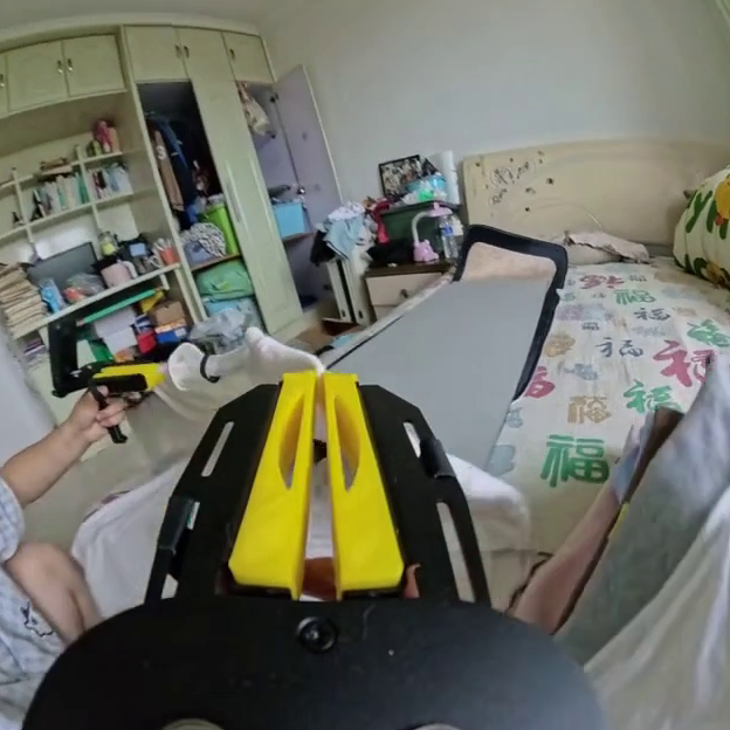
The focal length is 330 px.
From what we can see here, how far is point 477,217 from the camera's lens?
6.213ft

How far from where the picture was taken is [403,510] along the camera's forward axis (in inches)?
2.78

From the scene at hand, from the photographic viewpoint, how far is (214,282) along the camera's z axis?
7.113 feet

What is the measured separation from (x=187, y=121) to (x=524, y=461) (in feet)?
9.61

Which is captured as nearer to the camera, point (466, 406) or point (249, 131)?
point (466, 406)

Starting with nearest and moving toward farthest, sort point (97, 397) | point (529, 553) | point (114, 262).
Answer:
point (529, 553) < point (97, 397) < point (114, 262)

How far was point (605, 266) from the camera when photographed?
1232mm

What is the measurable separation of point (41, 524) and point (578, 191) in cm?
343.3

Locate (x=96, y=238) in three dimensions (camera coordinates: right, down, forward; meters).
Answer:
(-1.897, -0.953, 1.776)

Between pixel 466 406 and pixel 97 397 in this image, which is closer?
pixel 97 397

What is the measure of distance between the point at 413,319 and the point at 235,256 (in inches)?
70.23

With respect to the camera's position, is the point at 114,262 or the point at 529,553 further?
the point at 114,262

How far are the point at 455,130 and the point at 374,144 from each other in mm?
620

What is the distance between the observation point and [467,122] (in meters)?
1.72

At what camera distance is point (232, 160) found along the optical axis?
2060 mm

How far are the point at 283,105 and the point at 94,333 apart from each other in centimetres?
239.7

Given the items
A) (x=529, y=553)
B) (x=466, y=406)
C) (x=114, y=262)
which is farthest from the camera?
(x=114, y=262)

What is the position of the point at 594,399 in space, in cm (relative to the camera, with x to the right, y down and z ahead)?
(38.8, 5.2, 48.3)

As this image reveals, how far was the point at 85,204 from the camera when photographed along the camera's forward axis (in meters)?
1.62

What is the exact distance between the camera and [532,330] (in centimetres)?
77.8

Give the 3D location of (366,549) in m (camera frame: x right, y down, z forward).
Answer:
(0.001, 0.038, 0.062)

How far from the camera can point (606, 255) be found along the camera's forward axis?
4.111 feet

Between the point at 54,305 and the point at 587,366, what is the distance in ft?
7.85
